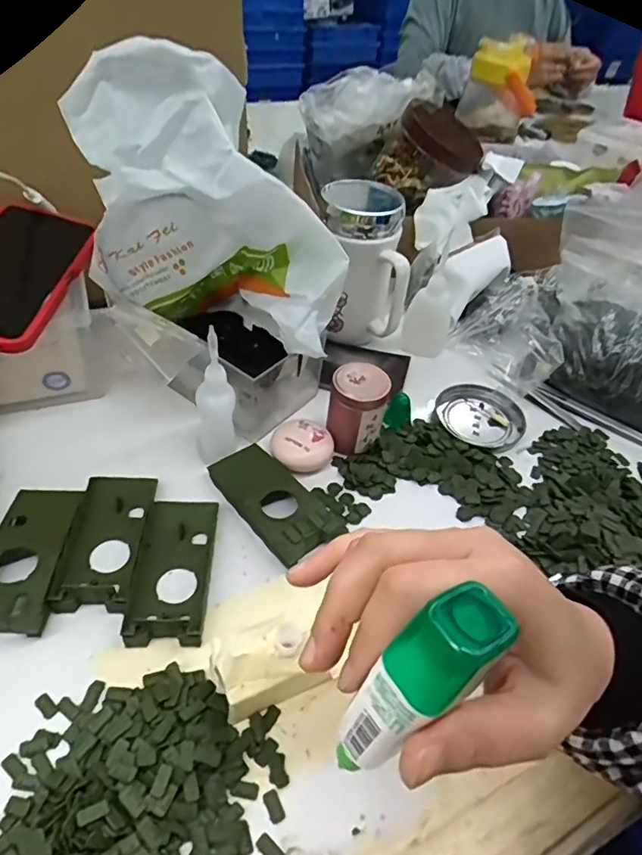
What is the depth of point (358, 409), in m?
0.42
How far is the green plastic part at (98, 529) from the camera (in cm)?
37.0
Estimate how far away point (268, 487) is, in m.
0.40
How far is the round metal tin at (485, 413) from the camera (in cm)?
49.5
